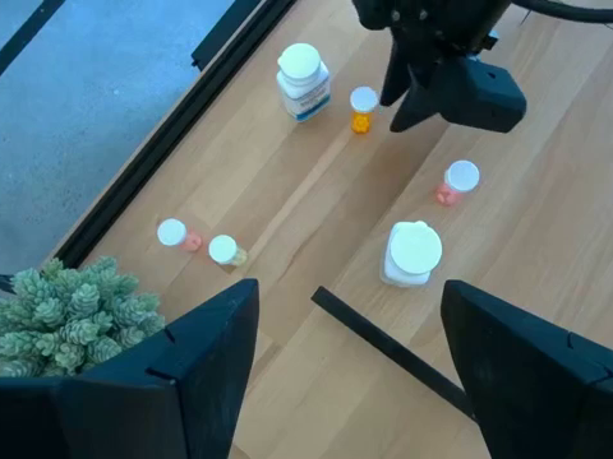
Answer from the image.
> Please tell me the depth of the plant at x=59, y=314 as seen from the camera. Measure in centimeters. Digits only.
33.0
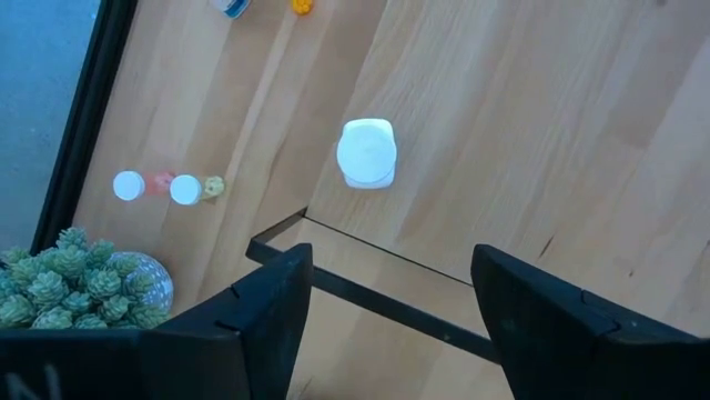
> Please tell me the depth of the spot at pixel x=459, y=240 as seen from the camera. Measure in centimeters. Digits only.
32.4
